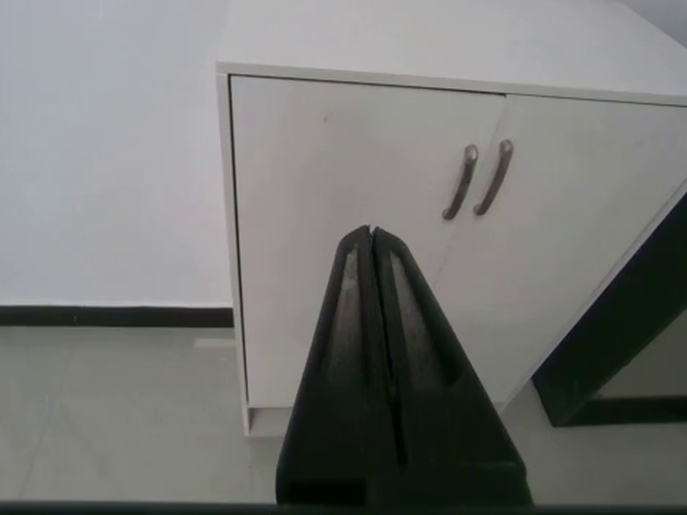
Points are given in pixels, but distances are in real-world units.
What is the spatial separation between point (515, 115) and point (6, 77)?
63.6 cm

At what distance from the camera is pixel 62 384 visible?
899 millimetres

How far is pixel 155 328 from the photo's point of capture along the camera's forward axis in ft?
3.29

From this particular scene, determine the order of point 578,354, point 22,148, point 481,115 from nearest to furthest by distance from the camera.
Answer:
1. point 481,115
2. point 22,148
3. point 578,354

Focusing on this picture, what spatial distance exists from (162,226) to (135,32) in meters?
0.33

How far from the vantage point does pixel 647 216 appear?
1.745 feet

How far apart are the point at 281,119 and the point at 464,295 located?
0.33 m

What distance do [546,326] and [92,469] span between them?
0.79m

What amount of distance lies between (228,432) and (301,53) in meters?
0.73

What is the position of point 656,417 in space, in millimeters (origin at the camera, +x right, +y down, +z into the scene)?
(658, 336, 997)

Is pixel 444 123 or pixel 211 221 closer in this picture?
pixel 444 123

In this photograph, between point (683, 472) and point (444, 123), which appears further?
point (683, 472)

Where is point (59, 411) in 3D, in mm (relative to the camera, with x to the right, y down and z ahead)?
(-534, 289, 867)

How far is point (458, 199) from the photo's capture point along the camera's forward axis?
1.478 feet

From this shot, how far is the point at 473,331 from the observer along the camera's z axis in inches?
26.11

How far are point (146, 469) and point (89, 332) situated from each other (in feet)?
1.06

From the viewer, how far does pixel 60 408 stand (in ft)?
2.85

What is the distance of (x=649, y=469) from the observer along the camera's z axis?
0.96m

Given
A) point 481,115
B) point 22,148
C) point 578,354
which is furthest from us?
point 578,354

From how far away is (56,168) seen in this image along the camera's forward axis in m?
0.71

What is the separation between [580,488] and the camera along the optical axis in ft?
3.00

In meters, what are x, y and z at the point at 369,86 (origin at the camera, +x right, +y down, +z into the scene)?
(0.021, -0.135, 0.373)

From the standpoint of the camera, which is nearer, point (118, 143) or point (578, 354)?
point (118, 143)
